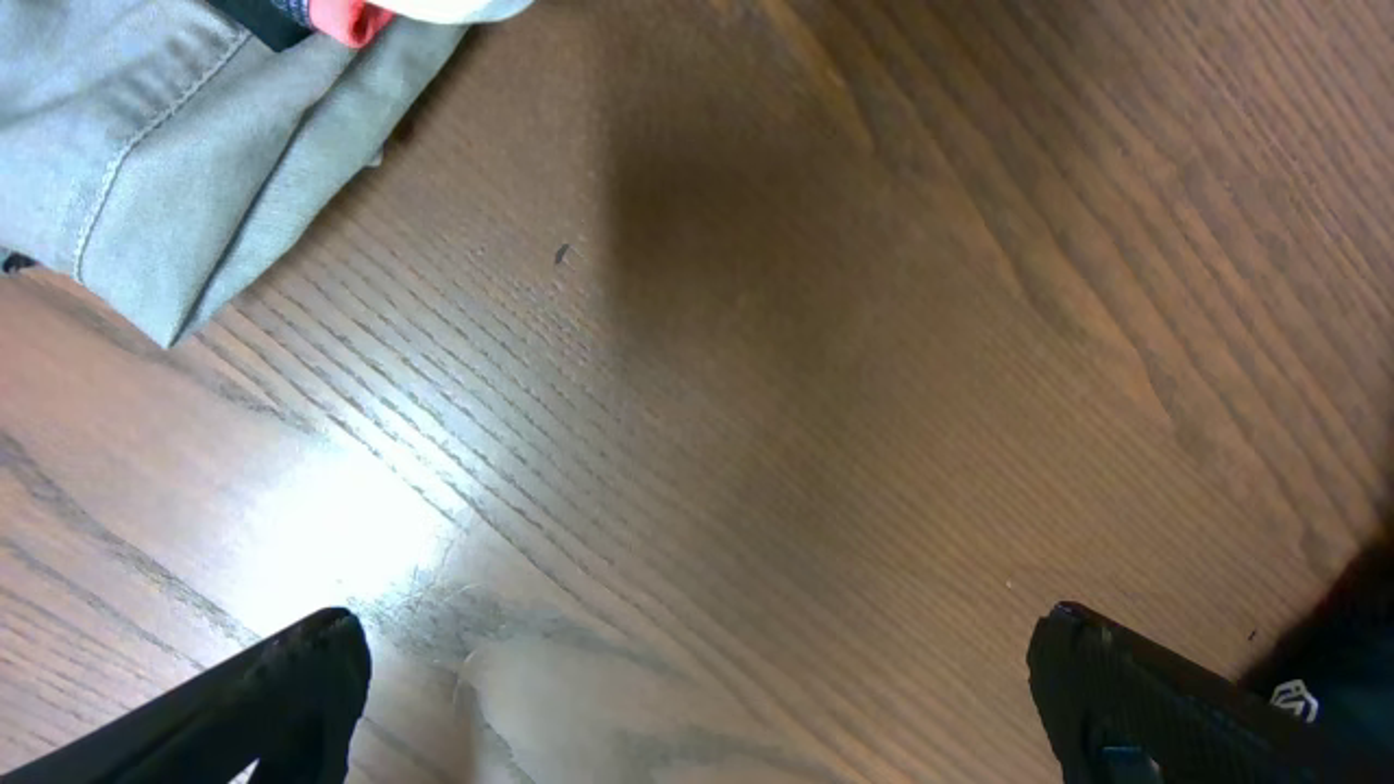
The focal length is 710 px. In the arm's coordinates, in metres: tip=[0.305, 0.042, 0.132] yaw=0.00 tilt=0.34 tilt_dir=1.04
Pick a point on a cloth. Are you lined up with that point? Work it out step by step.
Cloth: pixel (186, 138)
Going straight down, the gripper lands at: (624, 421)
Offset right in the image: about -0.102 m
Offset up in the image: about 0.078 m
Image right, in the arm's axes = (cos(yaw), sin(yaw)) = (cos(0.00), sin(0.00)) = (1.000, 0.000)
Image up, in the arm's axes = (-sin(yaw), cos(yaw)) = (0.000, 1.000)
Move = offset right * image right + offset up * image up = -0.102 * (1.000, 0.000) + 0.078 * (0.000, 1.000) = (-0.102, 0.078) m
New position = tip + move = (0.305, 0.042) + (-0.102, 0.078) = (0.203, 0.120) m
Length of the move = sqrt((-0.102)^2 + 0.078^2) = 0.128 m
Lined up (within 0.02 m)? 0.128 >= 0.02, so no
